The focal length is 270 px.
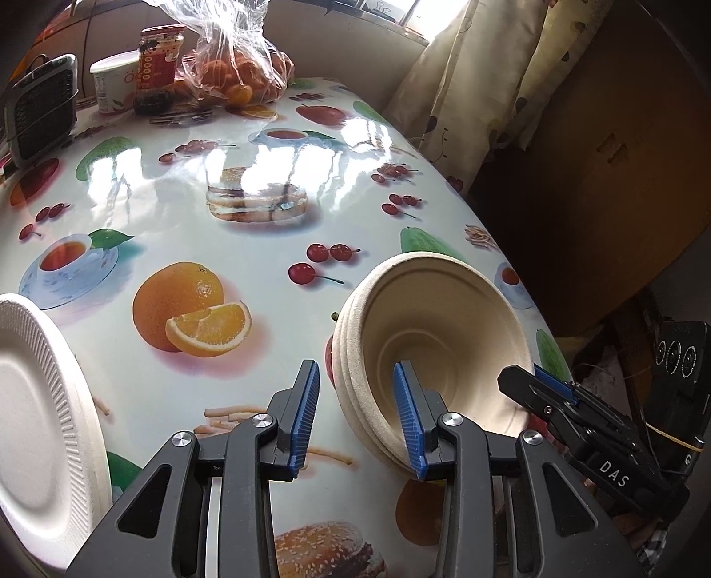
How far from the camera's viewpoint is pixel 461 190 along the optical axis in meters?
0.557

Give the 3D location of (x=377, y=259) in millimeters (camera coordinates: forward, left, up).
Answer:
(236, -21, 34)

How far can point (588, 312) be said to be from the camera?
0.663m

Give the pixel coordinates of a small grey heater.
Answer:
(39, 107)

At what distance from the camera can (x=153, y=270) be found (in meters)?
0.151

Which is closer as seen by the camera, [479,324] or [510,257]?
[479,324]

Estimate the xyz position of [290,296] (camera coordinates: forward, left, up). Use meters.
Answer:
(0.185, 0.043, 0.001)

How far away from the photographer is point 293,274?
19.5 cm

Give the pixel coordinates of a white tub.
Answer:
[110, 84]

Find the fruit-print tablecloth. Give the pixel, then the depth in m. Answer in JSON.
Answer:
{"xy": [266, 177], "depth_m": 0.239}

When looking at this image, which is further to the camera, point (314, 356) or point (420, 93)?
point (420, 93)

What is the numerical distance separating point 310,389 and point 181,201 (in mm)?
193

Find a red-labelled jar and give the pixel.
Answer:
(160, 54)

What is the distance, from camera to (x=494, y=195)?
872mm

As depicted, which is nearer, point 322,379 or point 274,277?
point 322,379

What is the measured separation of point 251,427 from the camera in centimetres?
7.5

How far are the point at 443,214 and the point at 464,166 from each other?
1.006 feet

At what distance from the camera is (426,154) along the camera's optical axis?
517 millimetres

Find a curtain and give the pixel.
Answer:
[488,80]

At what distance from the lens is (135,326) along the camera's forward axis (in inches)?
5.06
